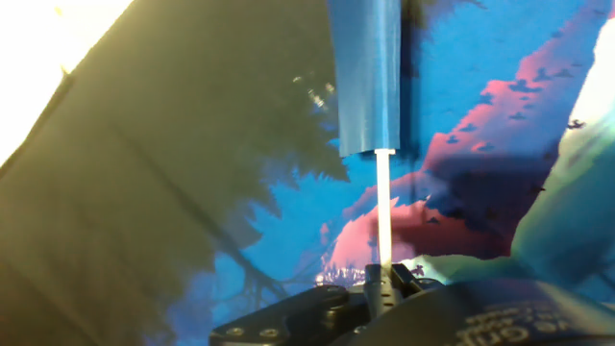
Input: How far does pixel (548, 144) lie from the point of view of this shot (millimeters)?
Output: 459
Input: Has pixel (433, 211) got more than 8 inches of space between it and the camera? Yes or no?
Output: Yes
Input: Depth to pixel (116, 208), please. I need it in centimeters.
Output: 52.0
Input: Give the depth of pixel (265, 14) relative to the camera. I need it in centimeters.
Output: 47.2
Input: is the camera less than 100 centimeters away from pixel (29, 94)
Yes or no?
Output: Yes
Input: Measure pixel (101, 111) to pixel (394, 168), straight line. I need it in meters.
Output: 0.343
